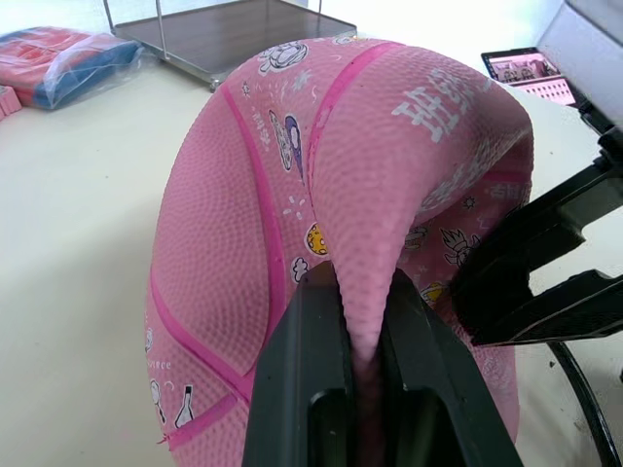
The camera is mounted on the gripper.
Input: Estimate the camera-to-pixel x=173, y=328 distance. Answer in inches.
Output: 4.5 inches
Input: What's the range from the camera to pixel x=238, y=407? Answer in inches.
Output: 4.0 inches
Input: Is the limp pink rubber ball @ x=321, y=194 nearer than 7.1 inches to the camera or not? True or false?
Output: true
